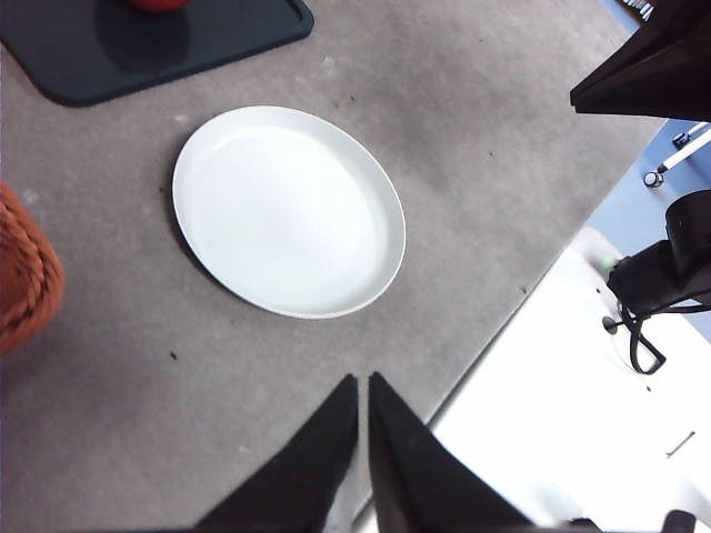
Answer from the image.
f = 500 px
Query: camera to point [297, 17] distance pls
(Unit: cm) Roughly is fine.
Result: Its depth is about 51 cm.
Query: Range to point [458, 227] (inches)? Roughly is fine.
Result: Maybe 19 in.
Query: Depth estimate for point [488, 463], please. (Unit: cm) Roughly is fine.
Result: Close to 39 cm.
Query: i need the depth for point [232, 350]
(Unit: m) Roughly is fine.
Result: The camera is 0.34 m from point [232, 350].
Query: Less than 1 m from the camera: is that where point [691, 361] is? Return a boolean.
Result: true
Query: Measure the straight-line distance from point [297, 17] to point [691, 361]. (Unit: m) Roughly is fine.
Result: It's about 0.55 m.
